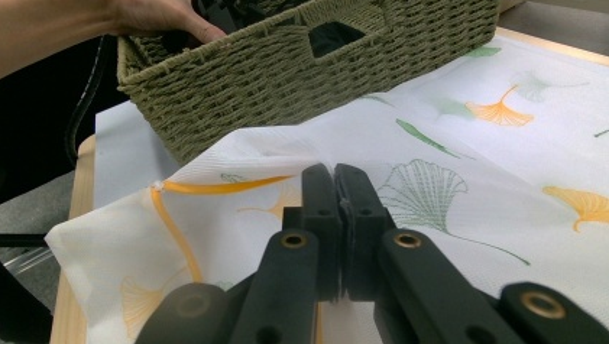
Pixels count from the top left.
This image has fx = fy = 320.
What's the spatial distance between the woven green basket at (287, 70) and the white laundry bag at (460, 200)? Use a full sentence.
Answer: The real-world distance between the woven green basket at (287, 70) and the white laundry bag at (460, 200) is approximately 17.7 cm.
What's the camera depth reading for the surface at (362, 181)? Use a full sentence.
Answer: The distance between the lens and the surface at (362, 181) is 10.1 cm.
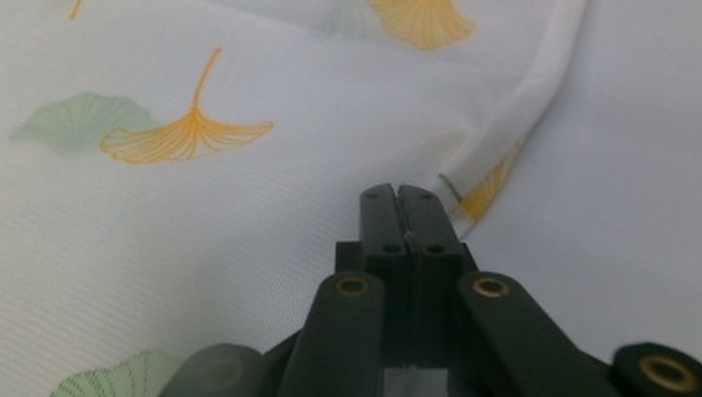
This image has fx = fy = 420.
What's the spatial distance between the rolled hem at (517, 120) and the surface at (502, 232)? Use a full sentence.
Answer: The real-world distance between the rolled hem at (517, 120) and the surface at (502, 232) is approximately 4.4 cm.
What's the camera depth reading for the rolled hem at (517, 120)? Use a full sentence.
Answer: The distance between the lens and the rolled hem at (517, 120) is 14.4 cm.
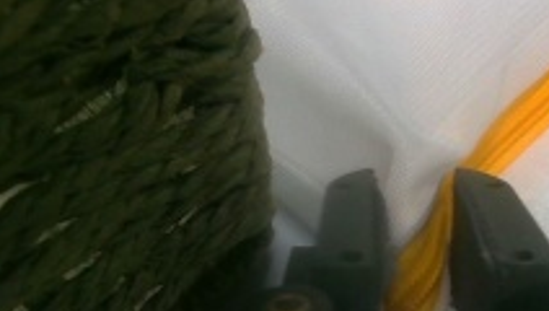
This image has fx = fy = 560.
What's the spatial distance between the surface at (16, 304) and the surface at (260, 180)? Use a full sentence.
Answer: The real-world distance between the surface at (16, 304) and the surface at (260, 180) is approximately 3.6 cm.
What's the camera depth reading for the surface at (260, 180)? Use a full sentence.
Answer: The distance between the lens and the surface at (260, 180) is 8.8 cm.
